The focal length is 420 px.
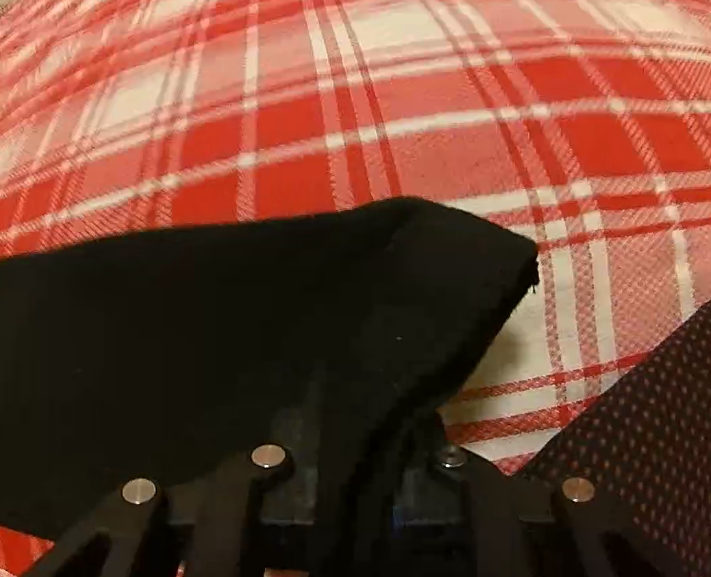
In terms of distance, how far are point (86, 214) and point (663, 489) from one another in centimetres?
25.5

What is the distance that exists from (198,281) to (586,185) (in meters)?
0.14

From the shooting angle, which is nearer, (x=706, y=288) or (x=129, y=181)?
(x=706, y=288)

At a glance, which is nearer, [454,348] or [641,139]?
[454,348]

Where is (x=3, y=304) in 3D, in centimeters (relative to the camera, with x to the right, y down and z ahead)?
(-17.7, 1.1, 15.8)

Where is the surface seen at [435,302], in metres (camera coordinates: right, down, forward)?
(0.021, 0.004, 0.108)

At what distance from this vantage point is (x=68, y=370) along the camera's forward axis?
134mm

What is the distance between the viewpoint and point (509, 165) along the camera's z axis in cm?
14.2

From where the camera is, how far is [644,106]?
14.1cm

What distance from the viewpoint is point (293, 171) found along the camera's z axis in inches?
6.31

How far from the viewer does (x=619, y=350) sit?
0.11 meters

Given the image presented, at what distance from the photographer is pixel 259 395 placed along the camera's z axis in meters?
0.12

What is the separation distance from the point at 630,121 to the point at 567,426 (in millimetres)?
128

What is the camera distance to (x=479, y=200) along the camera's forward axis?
13.9cm

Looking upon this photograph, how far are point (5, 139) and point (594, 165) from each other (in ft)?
1.43

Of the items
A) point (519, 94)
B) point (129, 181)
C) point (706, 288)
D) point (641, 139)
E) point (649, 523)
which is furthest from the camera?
point (129, 181)

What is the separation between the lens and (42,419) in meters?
0.13
